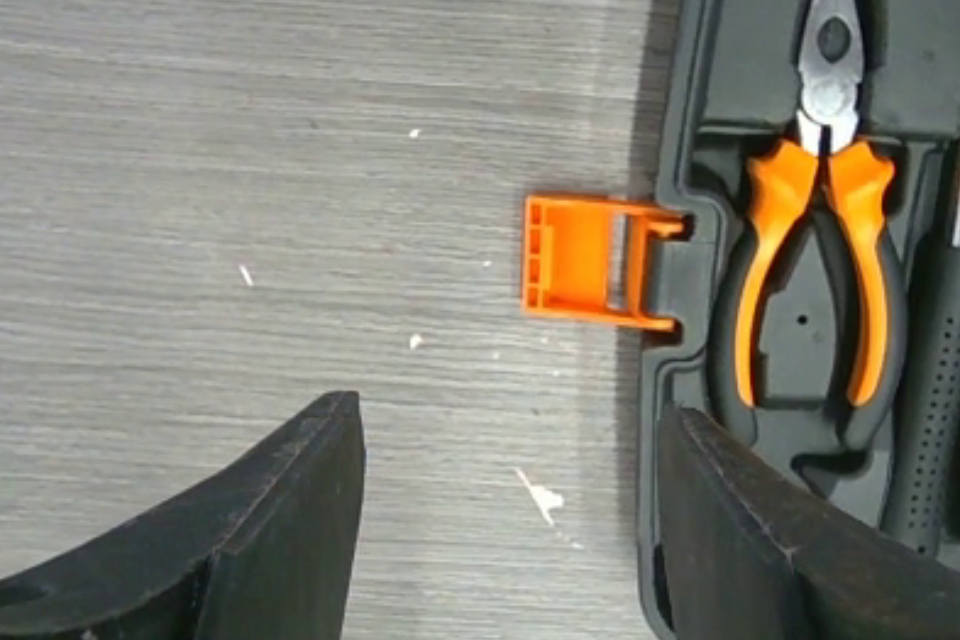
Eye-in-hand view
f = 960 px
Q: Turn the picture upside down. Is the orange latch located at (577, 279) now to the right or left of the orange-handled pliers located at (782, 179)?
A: right
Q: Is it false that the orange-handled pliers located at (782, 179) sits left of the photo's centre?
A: yes
